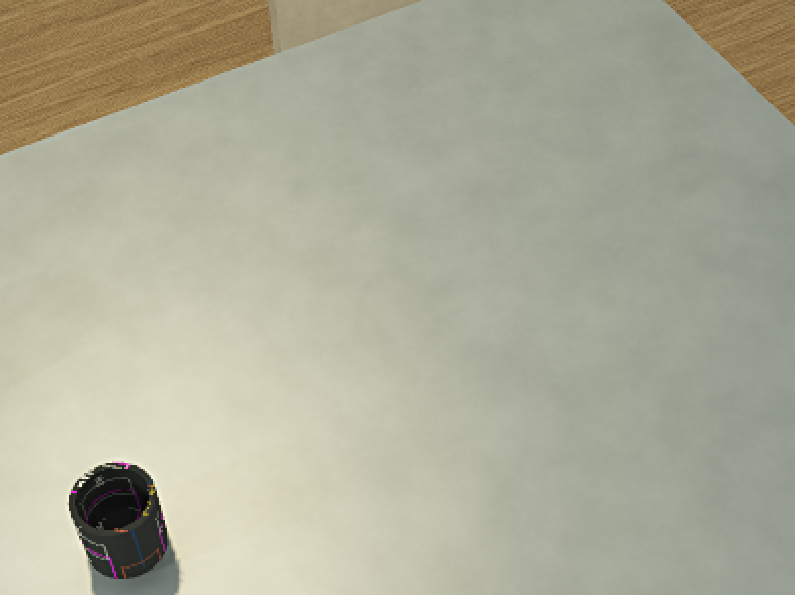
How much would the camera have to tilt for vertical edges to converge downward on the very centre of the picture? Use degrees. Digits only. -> 41
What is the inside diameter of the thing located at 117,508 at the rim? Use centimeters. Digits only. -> 5
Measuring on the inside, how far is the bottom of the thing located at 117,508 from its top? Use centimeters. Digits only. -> 5
